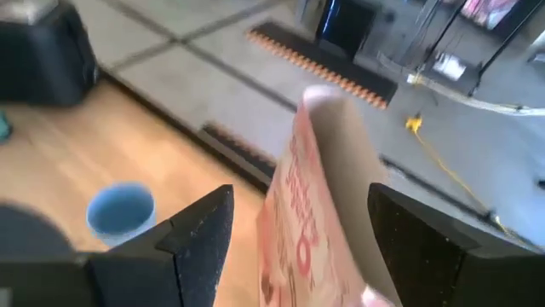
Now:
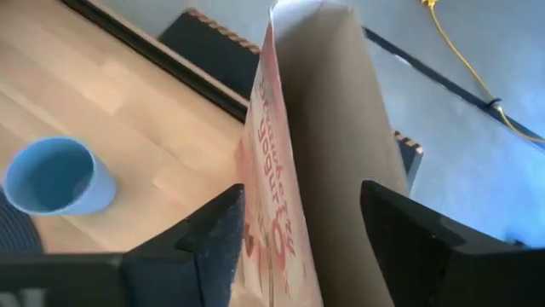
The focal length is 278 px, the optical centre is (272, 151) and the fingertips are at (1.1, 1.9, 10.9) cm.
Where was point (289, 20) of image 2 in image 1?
[314, 103]
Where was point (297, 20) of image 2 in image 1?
[318, 104]
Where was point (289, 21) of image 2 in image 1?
[313, 106]
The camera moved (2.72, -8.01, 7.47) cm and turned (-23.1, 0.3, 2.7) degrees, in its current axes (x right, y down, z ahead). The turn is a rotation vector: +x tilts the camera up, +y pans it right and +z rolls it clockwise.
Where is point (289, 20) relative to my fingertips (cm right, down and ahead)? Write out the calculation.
Same point in image 1: (314, 103)
Lens distortion: small
With the camera's turn undone = (314, 103) rotated by (23.1, -0.3, -2.7) degrees = (314, -31)
Parallax in y = -31 − 20 = -51 px
Pixels from centre = -31 − 151 = -182 px
Depth = (focal length × move down − pixels from centre × move ahead) / parallax = (278 × (-8.01) − (-182) × 7.47) / (-51) = (-2226.78 − (-1359.54)) / (-51) = -867.24 / (-51) = 17.0 cm
Right of the camera ≈ 1.1 cm
Down from the camera ≈ -8.2 cm
Offset = (right, down, depth) − fingertips = (1.1, -8.2, 17.0) − (1.1, 1.9, 10.9) = (0.0, -10.1, 6.1) cm
Is that point where the fingertips would close? no
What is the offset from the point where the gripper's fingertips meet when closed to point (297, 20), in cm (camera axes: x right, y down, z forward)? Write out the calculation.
Same point in image 1: (318, 104)
Lens distortion: small
With the camera's turn undone = (318, 104) rotated by (23.1, -0.3, -2.7) degrees = (319, -30)
Parallax in y = -30 − 20 = -50 px
Pixels from centre = -30 − 151 = -181 px
Depth = (focal length × move down − pixels from centre × move ahead) / parallax = (278 × (-8.01) − (-181) × 7.47) / (-50) = (-2226.78 − (-1352.07)) / (-50) = -874.71 / (-50) = 17.5 cm
Right of the camera = (x − centre x) × depth / focal length = (297 − 272) × 17.5 / 278 = 1.6 cm
Down from the camera = (y − centre y) × depth / focal length = (20 − 151) × 17.5 / 278 = -8.2 cm
Offset = (right, down, depth) − fingertips = (1.6, -8.2, 17.5) − (1.1, 1.9, 10.9) = (0.5, -10.1, 6.6) cm
Is that point where the fingertips would close? no
